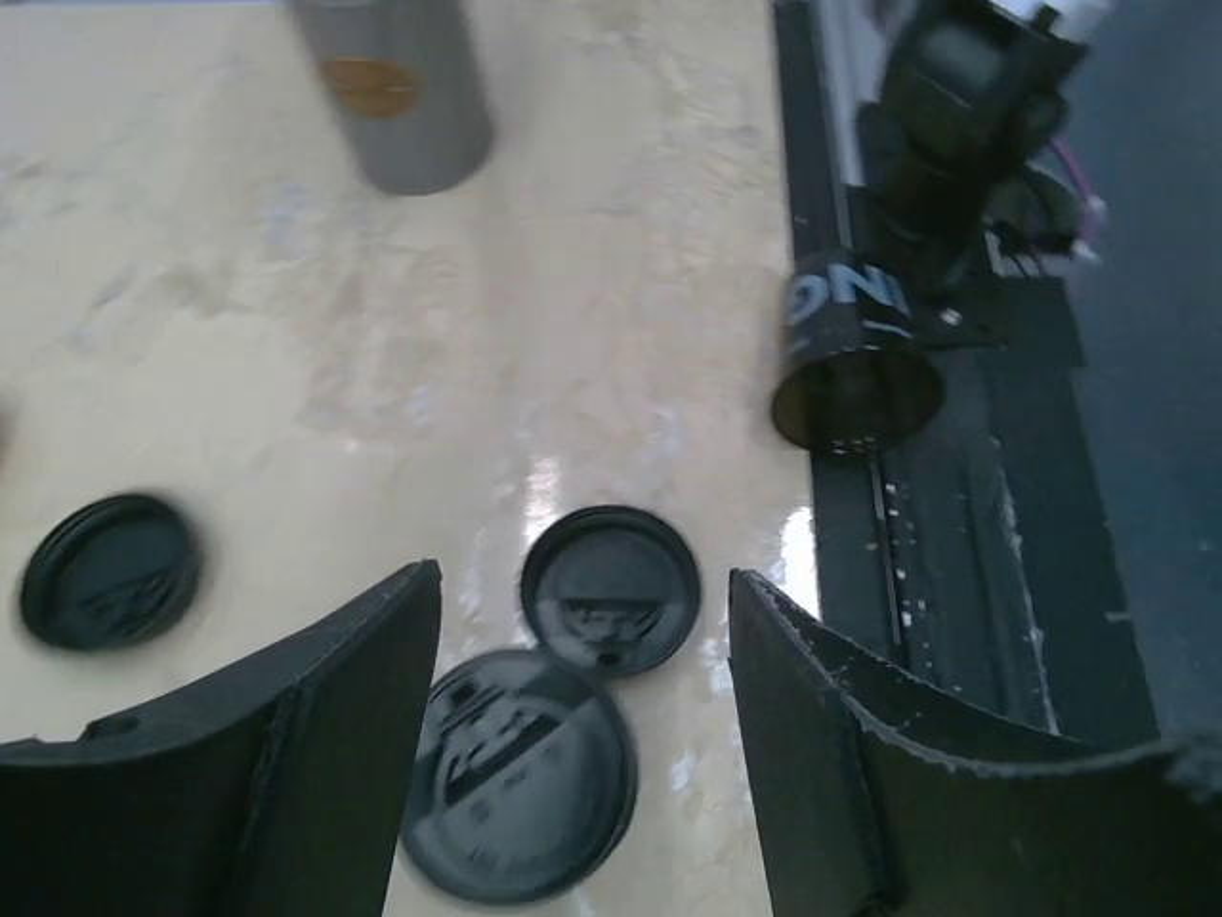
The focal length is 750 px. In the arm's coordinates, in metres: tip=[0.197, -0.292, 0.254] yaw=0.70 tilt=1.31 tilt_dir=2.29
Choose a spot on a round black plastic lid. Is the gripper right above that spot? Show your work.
Round black plastic lid: pixel (518, 774)
Going straight down, the gripper lands at: (640, 736)
Offset right in the image ≈ -0.038 m
Offset up in the image ≈ -0.025 m
Image right, in the arm's axes = (cos(yaw), sin(yaw)) = (cos(0.70), sin(0.70)) = (0.765, 0.644)
Image up, in the arm's axes = (-sin(yaw), cos(yaw)) = (-0.644, 0.765)
Move = offset right × image right + offset up × image up = -0.038 × (0.765, 0.644) + (-0.025) × (-0.644, 0.765) = (-0.013, -0.044) m
Goal = tip + move = (0.197, -0.292) + (-0.013, -0.044) = (0.184, -0.336) m
Distance to move = √((-0.013)² + (-0.044)²) = 0.046 m
Lined up (within 0.02 m)? 0.046 ≥ 0.02, so no
